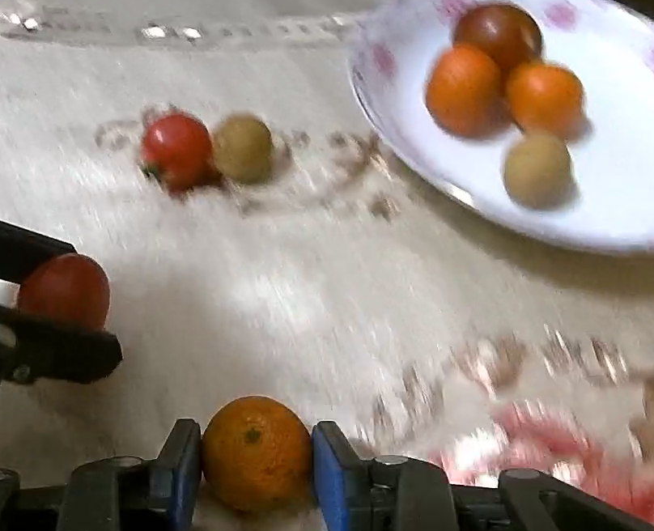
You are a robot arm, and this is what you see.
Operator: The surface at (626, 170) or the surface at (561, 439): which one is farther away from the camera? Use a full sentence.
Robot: Comparing how far the surface at (626, 170) and the surface at (561, 439) are from the camera, the farther is the surface at (626, 170).
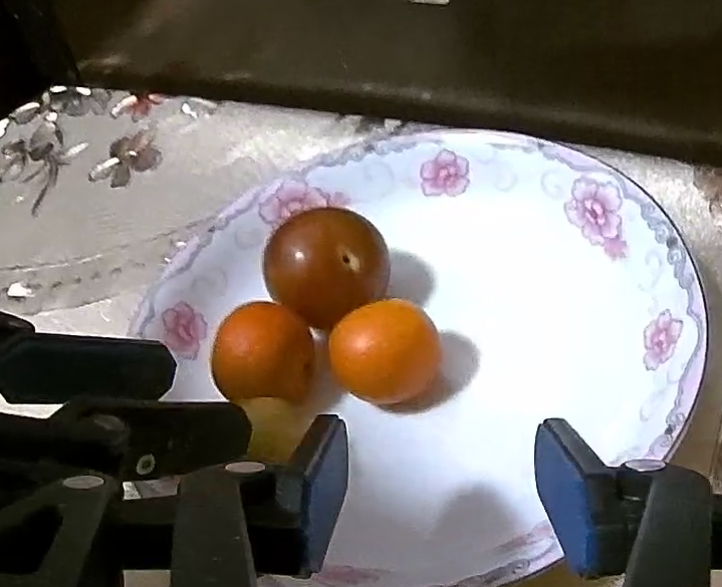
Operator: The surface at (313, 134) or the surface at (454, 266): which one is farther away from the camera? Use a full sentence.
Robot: Comparing how far the surface at (313, 134) and the surface at (454, 266) are from the camera, the farther is the surface at (313, 134).
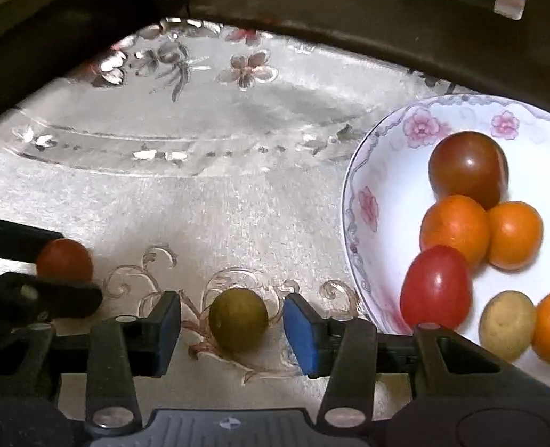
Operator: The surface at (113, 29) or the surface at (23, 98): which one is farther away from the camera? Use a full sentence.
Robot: Comparing how far the surface at (113, 29) and the surface at (23, 98) are from the camera, the farther is the surface at (113, 29).
